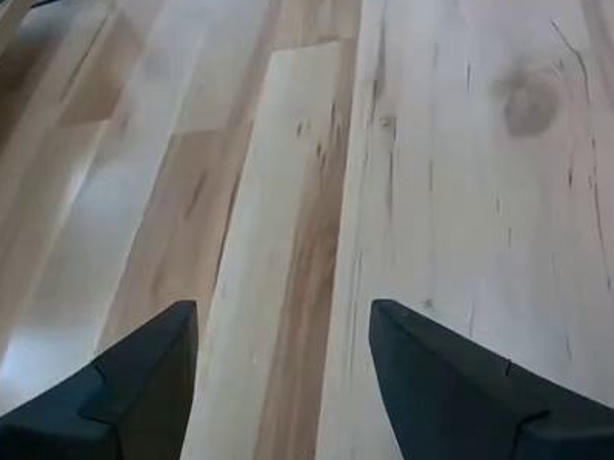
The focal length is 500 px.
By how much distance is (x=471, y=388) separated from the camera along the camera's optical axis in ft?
0.233

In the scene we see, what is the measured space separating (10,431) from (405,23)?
0.790 feet

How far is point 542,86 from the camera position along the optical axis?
0.195 metres

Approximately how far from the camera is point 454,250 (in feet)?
0.546

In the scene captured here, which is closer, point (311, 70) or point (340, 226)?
point (340, 226)

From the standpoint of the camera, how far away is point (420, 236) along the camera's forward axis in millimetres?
172

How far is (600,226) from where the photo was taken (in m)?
0.159

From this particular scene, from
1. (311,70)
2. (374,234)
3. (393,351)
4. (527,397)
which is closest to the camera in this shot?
(527,397)

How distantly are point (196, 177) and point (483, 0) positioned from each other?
14.9 cm

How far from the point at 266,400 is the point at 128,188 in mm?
124

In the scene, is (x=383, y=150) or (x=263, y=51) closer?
(x=383, y=150)

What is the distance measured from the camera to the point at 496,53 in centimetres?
21.1

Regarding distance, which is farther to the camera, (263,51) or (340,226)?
(263,51)

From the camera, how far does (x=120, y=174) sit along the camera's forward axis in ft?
0.762

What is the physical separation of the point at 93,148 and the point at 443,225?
17.9 cm

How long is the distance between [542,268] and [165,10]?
26.8 cm

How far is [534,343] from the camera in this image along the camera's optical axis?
0.145 meters

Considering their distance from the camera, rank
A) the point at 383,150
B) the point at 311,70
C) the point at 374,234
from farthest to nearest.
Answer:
the point at 311,70 > the point at 383,150 > the point at 374,234

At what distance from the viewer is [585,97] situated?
18.7 cm

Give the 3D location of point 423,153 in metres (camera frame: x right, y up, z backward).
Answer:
(0.042, 0.028, -0.192)

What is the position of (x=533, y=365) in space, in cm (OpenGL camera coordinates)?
(6.0, -3.7, -14.1)

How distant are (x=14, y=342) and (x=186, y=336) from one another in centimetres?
14.7

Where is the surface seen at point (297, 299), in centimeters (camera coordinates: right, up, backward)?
(-0.4, -2.4, -17.1)
